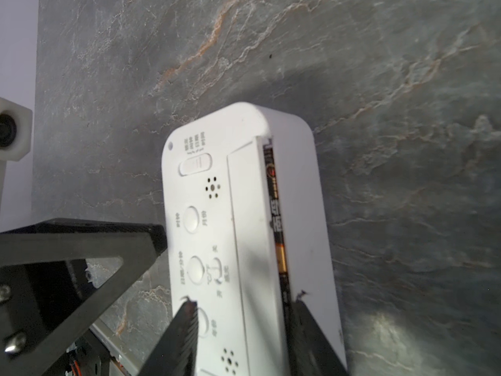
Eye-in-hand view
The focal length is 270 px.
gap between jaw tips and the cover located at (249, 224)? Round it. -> 3 centimeters
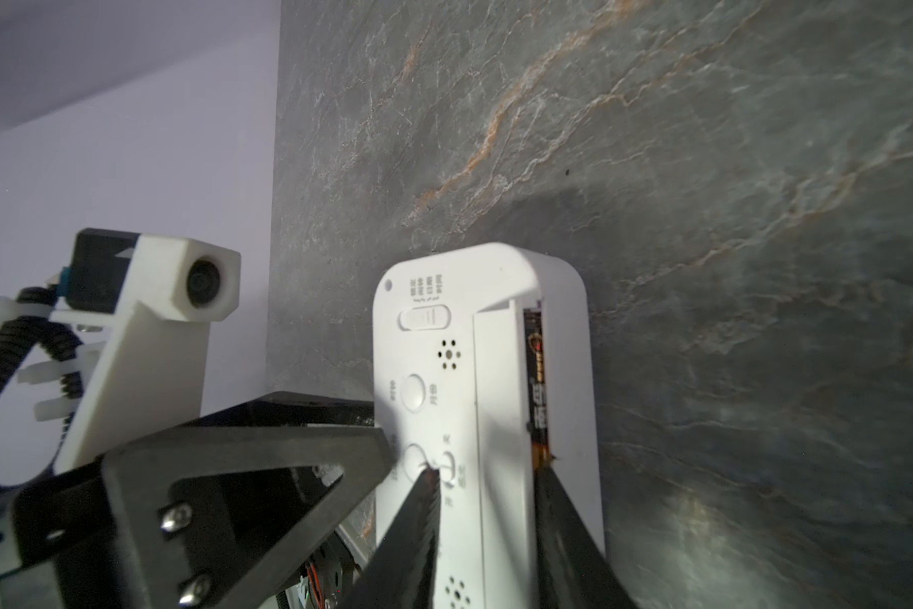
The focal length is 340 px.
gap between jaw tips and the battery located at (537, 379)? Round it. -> 3 centimeters
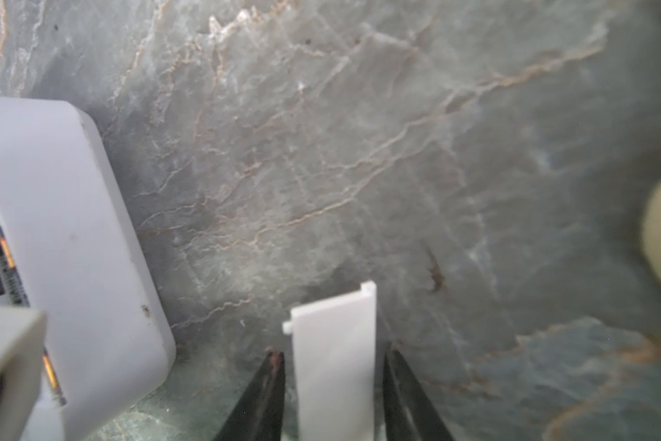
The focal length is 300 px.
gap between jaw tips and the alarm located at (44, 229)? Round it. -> 12 centimeters
